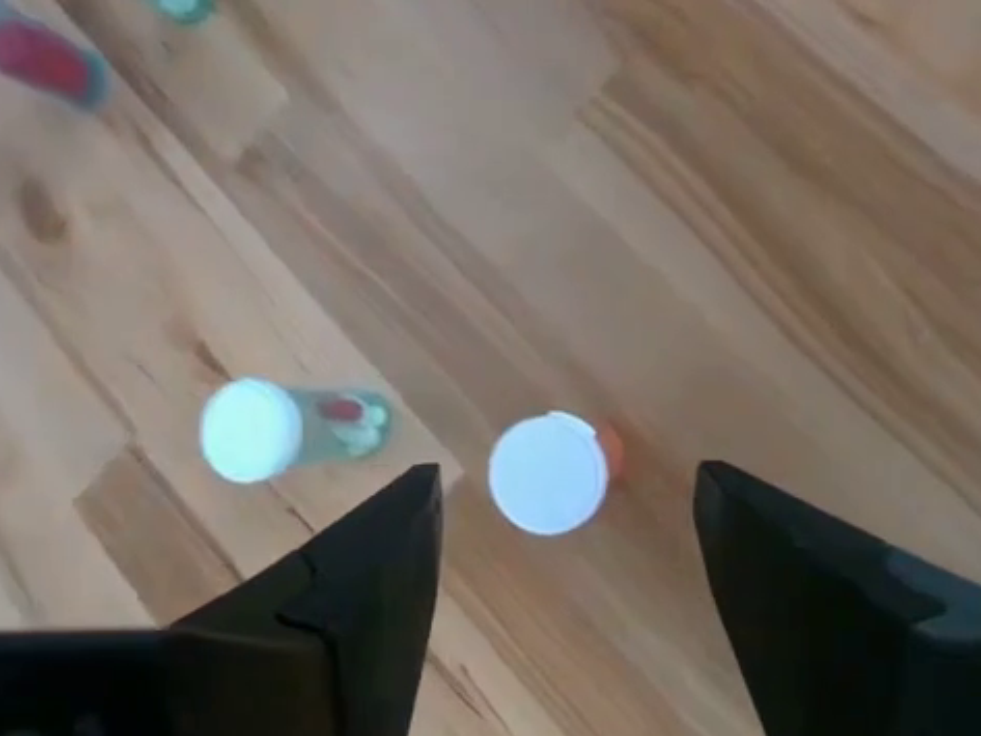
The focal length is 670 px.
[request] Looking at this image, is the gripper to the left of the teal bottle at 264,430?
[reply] No.
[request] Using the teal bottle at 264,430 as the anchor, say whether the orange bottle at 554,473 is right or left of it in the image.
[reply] right
